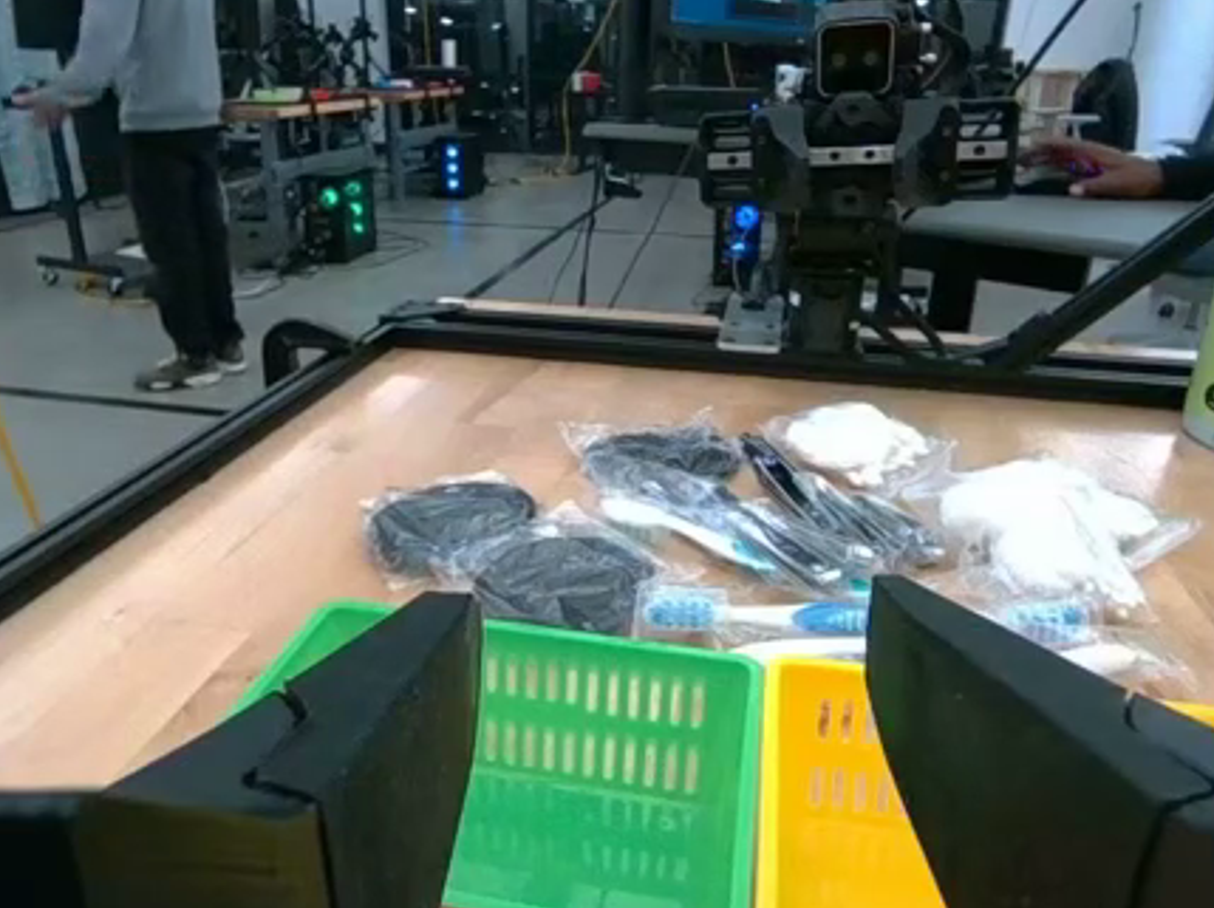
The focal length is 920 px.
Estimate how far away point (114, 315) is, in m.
4.044
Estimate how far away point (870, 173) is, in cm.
54.3
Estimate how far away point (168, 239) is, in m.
2.913
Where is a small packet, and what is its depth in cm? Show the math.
Location: (856, 442)
Edges: (796, 414), (930, 476)
Apparent size = √((930 - 796)² + (476 - 414)²) = 148 px
Real size ≈ 9.5 cm
Depth = focal length · real size / apparent size = 920 · 9.5 / 148 = 59.1 cm
